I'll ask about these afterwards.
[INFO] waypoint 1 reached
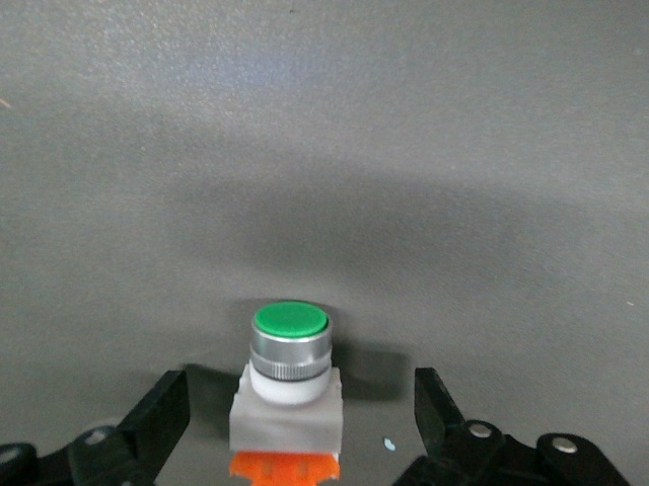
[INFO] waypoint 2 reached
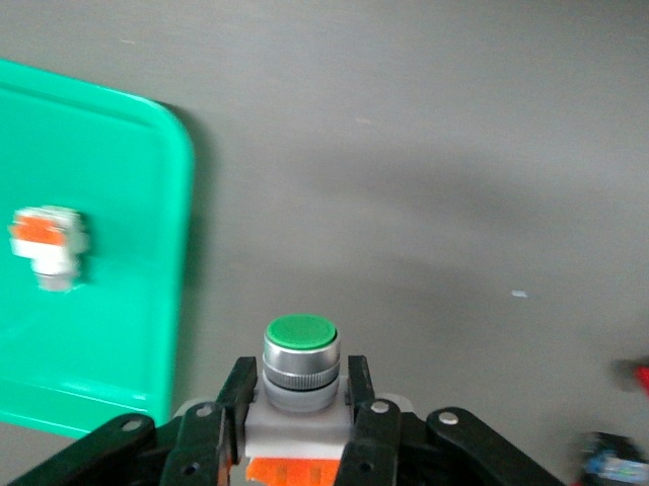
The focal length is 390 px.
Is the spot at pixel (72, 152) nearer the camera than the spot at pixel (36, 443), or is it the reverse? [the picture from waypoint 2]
The spot at pixel (72, 152).

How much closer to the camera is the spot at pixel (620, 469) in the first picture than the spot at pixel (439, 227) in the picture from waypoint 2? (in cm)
12.6 centimetres.

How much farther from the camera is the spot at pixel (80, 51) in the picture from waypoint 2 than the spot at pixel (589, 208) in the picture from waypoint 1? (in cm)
12.9 centimetres.

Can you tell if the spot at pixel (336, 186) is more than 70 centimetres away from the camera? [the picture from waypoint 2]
No.

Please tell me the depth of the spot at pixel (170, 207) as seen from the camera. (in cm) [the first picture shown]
Approximately 13.4 centimetres.

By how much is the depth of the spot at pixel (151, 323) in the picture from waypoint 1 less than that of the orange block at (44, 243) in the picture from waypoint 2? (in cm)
14.8 centimetres.

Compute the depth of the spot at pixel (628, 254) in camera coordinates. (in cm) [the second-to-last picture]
Approximately 14.2 centimetres.

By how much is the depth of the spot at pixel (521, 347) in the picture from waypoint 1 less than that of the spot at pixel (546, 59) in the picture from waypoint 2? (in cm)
9.5 centimetres.

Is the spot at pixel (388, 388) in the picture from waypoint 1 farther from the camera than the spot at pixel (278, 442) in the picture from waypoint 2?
Yes.

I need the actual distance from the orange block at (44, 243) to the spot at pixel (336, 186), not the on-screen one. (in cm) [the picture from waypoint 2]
Approximately 22.3 centimetres.

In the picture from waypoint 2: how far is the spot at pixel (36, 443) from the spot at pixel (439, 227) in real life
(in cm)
Approximately 48.4 centimetres.

